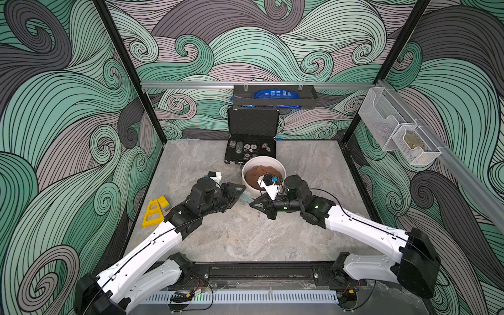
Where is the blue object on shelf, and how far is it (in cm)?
(260, 94), 94.7 cm
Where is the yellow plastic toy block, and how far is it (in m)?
(155, 206), 0.932 m
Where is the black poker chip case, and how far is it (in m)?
(258, 127), 1.152 m
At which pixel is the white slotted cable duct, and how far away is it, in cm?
(244, 296), 71.0 cm
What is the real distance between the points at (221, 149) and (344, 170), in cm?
73.2
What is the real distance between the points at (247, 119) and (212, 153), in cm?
29.5
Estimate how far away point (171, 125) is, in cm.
118.8
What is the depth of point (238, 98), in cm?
93.3
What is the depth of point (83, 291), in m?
0.384
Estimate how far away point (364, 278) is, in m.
0.587
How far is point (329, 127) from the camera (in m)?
1.209
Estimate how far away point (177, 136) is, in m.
1.254
